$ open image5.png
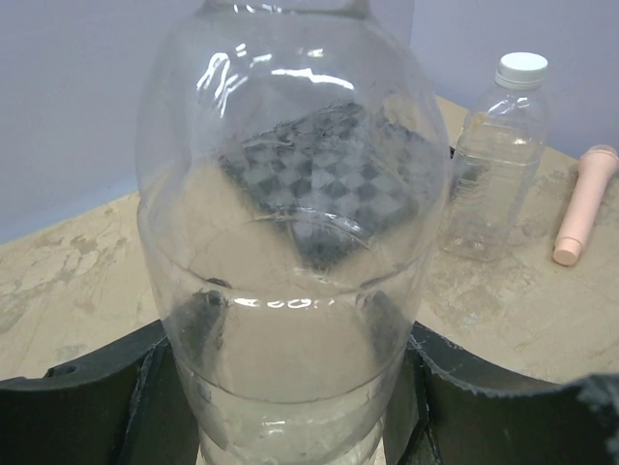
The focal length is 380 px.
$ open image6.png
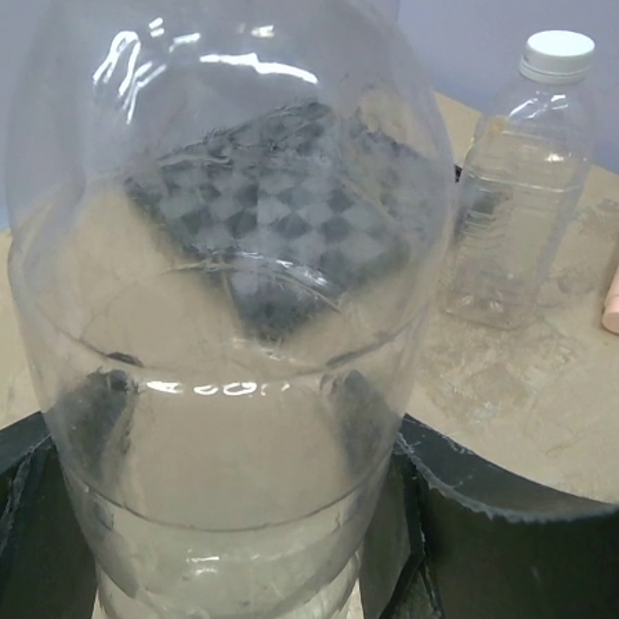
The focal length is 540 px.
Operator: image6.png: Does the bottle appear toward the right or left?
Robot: right
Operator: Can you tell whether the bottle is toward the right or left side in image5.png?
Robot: right
